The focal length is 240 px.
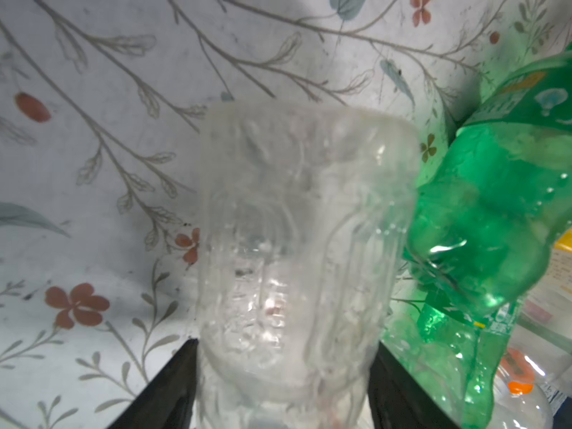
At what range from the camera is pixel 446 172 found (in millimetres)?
123

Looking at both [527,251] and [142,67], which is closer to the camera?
[142,67]

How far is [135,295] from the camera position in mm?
96

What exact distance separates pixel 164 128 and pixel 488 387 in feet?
0.709

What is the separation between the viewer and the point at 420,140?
0.134 metres

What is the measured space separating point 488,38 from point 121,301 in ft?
0.708

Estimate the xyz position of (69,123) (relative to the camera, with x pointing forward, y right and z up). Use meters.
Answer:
(0.073, -0.067, 0.026)

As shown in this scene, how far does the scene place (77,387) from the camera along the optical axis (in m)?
0.097

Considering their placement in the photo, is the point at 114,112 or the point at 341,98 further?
the point at 341,98

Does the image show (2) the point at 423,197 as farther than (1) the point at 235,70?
Yes

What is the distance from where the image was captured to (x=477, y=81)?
138mm

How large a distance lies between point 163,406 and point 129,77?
92mm

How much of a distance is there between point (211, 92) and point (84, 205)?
57 mm

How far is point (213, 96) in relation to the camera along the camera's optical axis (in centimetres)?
8.7

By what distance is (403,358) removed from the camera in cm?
14.4

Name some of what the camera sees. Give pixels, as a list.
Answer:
- clear crumpled plastic bottle (294, 222)

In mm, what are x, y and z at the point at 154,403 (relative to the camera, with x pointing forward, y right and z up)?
(63, -35, -47)

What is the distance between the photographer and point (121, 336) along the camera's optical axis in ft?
0.322
